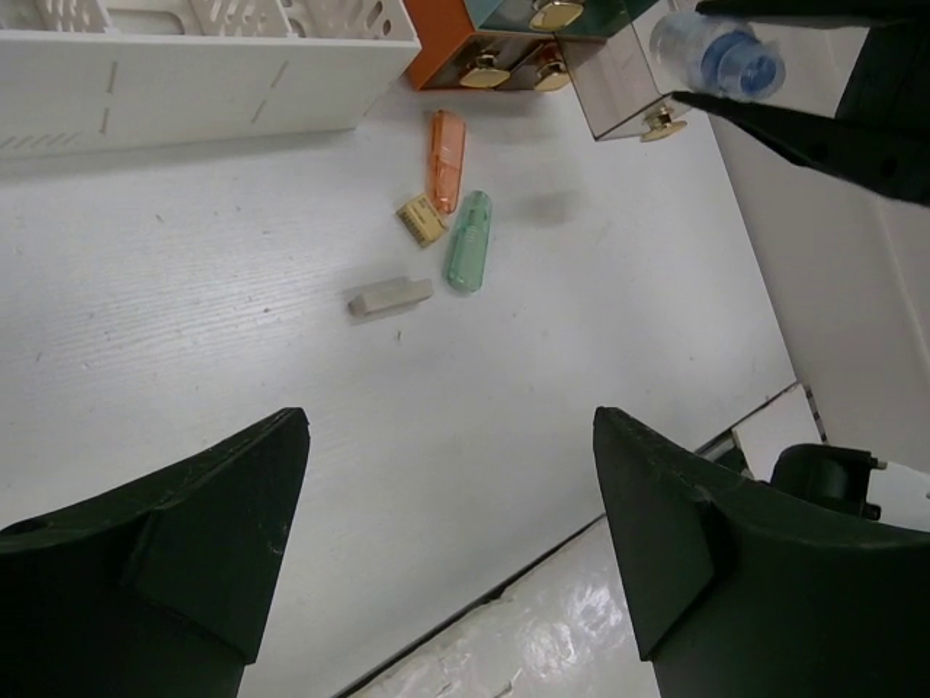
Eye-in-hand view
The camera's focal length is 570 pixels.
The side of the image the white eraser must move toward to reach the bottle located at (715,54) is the right.
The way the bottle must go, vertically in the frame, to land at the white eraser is down.
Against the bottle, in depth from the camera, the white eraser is farther.
